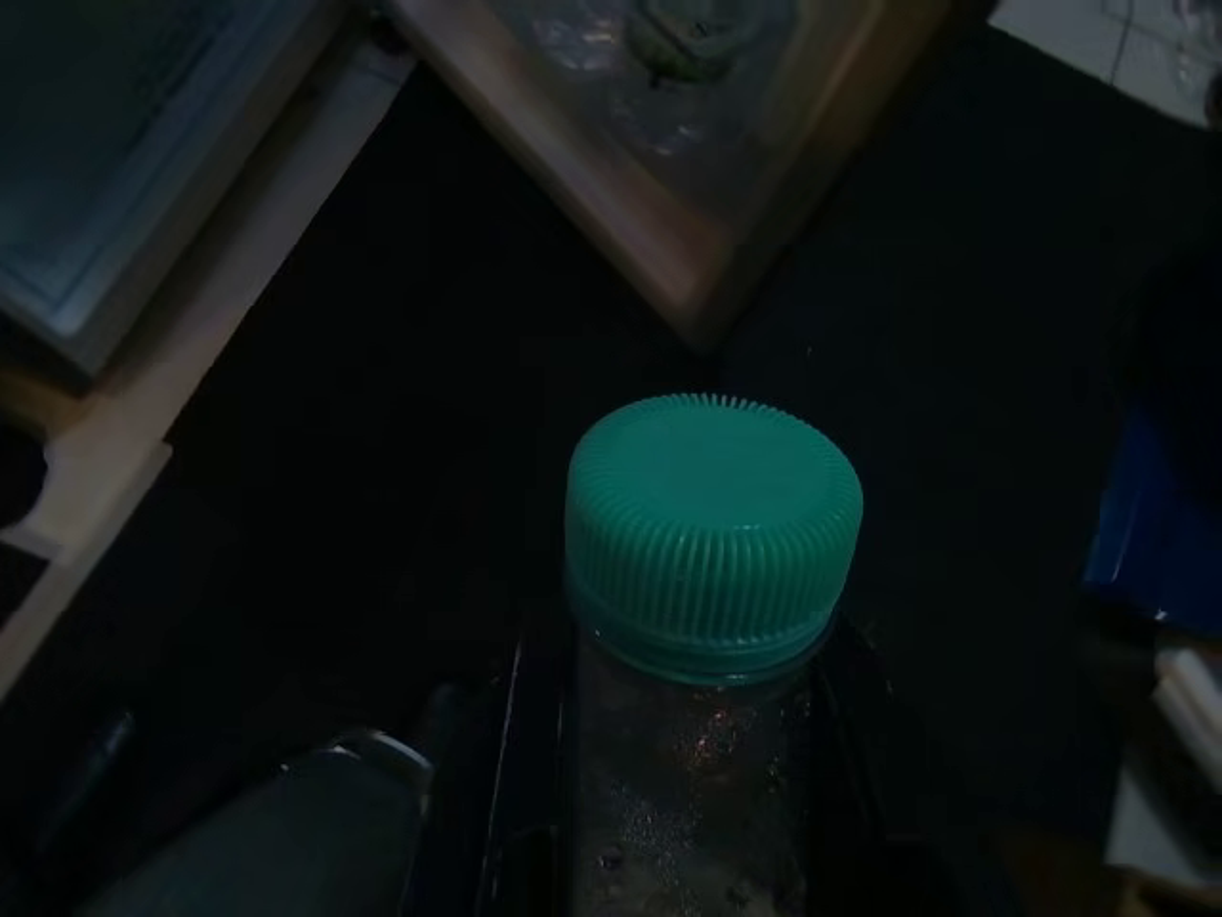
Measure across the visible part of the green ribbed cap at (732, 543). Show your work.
Physical size: about 2.6 cm
Edge pixels: (566, 520), (850, 560)
Apparent size = sqrt((850 - 566)^2 + (560 - 520)^2) = 287 px
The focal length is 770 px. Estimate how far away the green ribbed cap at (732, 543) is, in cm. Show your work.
Depth = focal length * physical size / apparent size = 770 * 2.6 / 287 = 7.0 cm
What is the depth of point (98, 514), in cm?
65.2
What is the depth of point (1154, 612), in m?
0.79
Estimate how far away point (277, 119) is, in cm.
79.0
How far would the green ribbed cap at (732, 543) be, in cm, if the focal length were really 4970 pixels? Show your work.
Depth = focal length * physical size / apparent size = 4970 * 2.6 / 287 = 45.0 cm
